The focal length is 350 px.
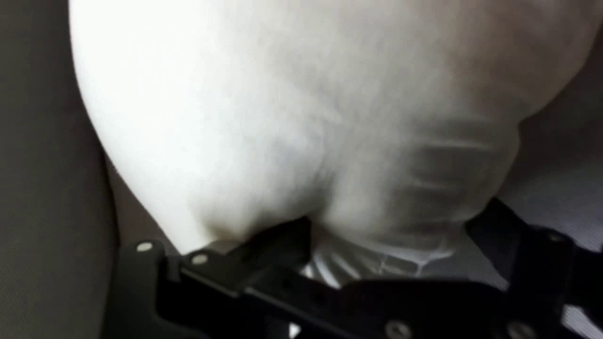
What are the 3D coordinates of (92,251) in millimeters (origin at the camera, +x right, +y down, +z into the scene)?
(-196, 76, 321)

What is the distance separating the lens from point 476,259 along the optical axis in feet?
0.63

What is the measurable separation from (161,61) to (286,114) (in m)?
0.05

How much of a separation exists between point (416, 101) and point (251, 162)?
2.09 inches

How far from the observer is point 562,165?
7.03 inches

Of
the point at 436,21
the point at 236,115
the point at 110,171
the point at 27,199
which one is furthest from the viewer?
the point at 110,171

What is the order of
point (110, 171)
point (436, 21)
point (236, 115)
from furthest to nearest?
point (110, 171) → point (236, 115) → point (436, 21)

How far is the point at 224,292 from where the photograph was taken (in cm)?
8.9

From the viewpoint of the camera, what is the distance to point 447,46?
8.8 cm

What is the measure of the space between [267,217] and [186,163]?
3.5 centimetres

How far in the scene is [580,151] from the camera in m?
0.17

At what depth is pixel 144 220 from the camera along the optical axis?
33.1 centimetres

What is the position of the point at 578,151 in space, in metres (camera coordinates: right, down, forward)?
(0.139, -0.009, 0.175)

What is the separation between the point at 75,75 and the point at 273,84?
37.3 centimetres

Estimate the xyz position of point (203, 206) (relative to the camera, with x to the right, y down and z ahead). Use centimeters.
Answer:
(-3.7, 1.4, 12.7)

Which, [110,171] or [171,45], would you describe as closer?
[171,45]

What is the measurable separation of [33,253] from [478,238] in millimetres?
330

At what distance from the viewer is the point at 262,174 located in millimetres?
112

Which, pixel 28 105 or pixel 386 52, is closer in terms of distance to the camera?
pixel 386 52

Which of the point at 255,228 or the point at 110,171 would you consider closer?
the point at 255,228

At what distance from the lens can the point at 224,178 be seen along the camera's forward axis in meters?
0.12

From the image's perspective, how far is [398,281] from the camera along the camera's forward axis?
0.10m
